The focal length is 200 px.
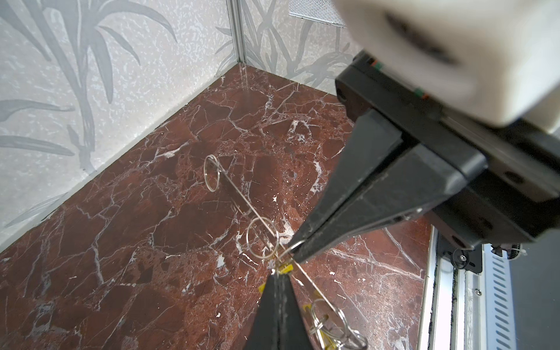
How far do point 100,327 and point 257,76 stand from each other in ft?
2.29

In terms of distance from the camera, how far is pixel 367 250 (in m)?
0.38

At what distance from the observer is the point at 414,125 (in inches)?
3.11

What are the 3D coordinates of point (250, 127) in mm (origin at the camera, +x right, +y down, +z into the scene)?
(-79, -122, 555)

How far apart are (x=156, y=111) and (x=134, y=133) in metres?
0.09

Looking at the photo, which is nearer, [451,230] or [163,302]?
[451,230]

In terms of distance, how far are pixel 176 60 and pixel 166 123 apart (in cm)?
18.1

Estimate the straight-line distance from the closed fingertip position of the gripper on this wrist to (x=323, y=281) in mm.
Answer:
295

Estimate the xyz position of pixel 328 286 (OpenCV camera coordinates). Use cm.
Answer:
(8.8, 18.4, 34.4)

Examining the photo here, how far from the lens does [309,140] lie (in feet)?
1.74

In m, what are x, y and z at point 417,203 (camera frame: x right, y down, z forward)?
(0.053, 0.011, 0.076)

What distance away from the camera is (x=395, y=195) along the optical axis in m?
0.08

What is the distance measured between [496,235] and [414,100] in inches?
2.70

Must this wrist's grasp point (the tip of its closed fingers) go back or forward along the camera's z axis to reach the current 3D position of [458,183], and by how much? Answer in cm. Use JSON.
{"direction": "back", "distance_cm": 2.4}

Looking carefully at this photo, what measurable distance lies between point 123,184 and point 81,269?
16.9 centimetres

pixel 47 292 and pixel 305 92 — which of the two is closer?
pixel 47 292

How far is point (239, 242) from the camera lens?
384 mm

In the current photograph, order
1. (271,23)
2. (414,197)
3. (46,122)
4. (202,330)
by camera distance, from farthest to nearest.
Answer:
(271,23), (46,122), (202,330), (414,197)

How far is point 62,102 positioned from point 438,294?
0.79 metres

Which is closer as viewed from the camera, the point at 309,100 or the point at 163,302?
the point at 163,302

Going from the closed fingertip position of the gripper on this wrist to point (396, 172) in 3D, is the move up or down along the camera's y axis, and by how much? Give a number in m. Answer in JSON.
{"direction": "up", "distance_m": 0.051}

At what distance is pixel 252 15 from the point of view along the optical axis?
662 millimetres

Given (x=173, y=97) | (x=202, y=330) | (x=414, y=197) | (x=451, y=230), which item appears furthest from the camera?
(x=173, y=97)

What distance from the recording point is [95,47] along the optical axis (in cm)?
41.5

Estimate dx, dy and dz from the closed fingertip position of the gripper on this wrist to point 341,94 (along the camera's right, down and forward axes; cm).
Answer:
(3.6, -9.3, 1.6)

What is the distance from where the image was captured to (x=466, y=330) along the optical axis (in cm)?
31.1

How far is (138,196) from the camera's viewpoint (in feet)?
1.43
